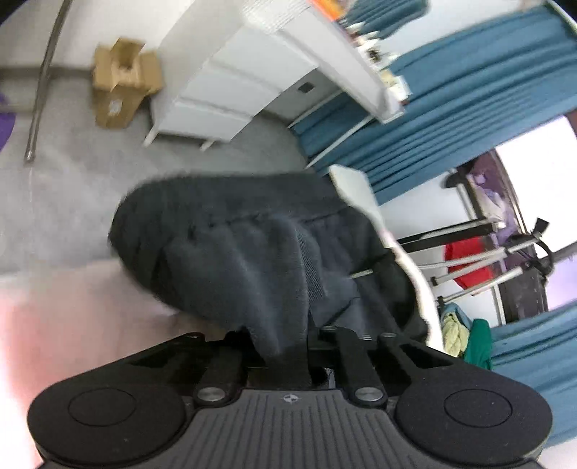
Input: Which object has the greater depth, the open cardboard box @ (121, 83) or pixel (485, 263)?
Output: Pixel (485, 263).
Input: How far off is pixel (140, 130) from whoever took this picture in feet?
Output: Around 2.9 feet.
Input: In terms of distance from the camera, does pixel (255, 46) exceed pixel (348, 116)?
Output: No.
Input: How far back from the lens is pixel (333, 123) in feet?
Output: Around 6.1 feet.
